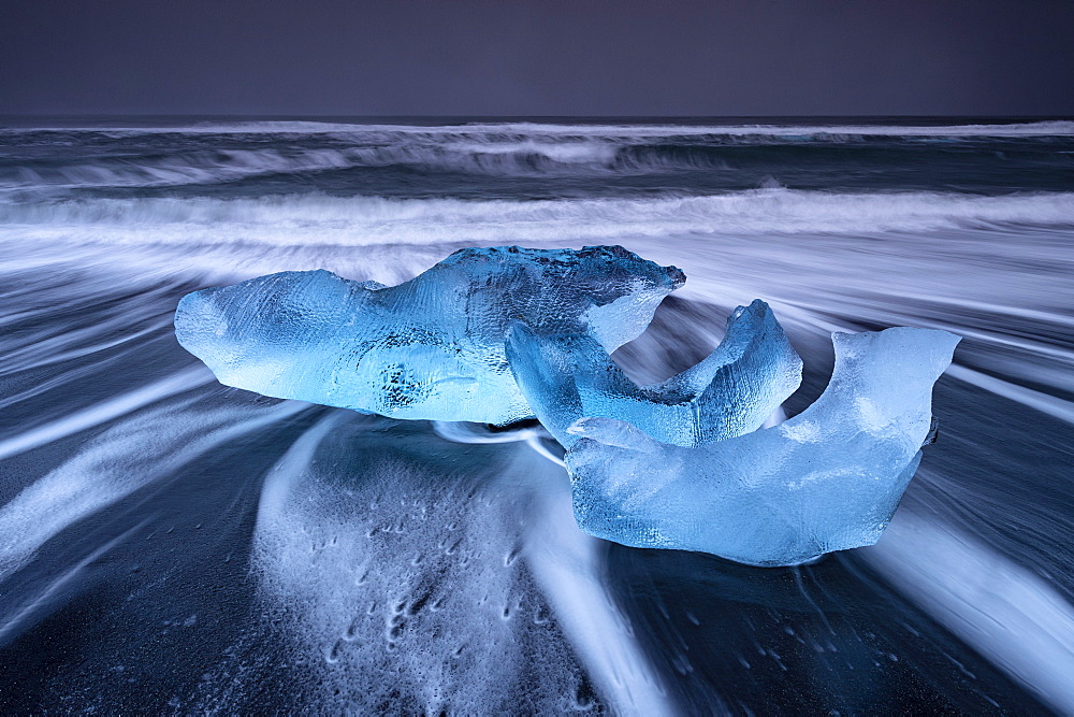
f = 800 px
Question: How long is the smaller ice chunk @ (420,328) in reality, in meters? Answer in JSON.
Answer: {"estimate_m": 1.12}

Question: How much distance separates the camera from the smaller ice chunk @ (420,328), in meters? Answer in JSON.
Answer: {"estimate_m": 1.76}

